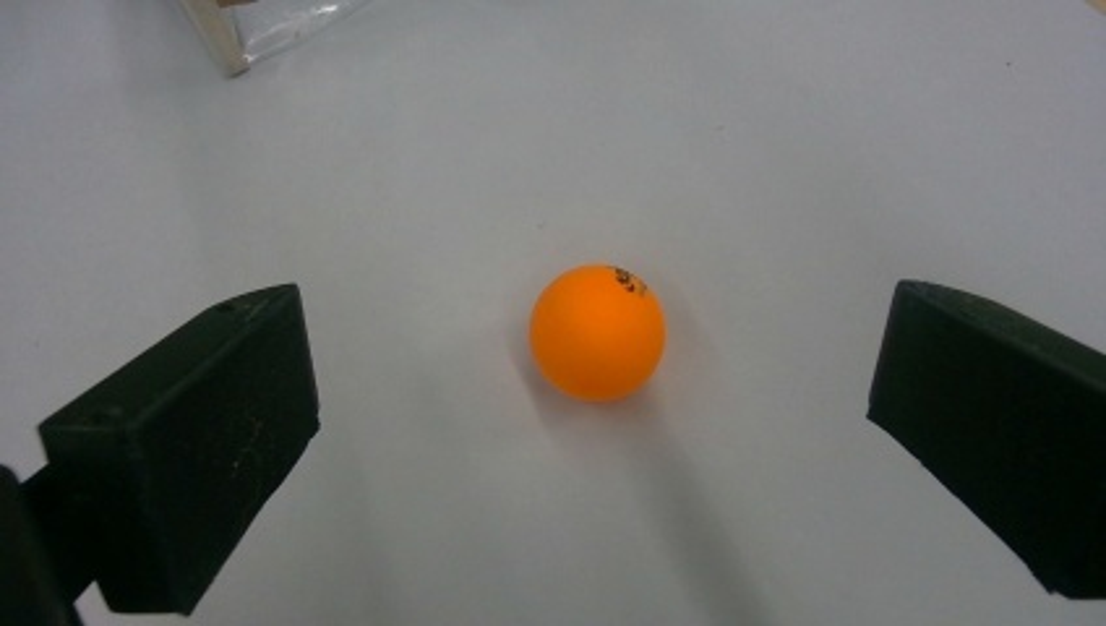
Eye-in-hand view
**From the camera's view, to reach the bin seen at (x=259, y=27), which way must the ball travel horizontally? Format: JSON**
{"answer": "left"}

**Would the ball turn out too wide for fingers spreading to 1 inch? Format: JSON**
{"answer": true}

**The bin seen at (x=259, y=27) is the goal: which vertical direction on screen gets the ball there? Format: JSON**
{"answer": "up"}

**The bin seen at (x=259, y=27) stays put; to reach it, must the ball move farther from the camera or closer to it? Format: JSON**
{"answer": "farther"}

